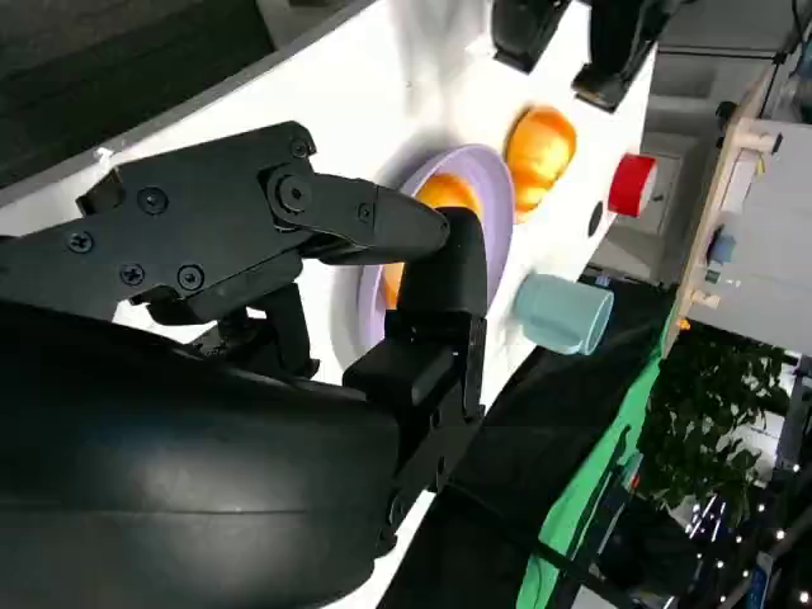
The mug less wide than 20 cm?
=> Yes
Depth reading at the plate? Roughly is fine. Tell me briefly.
=> 38 cm, roughly.
I'd like to know which is nearer the camera: the mug or the bread. Tell me briefly.
=> The bread is closest.
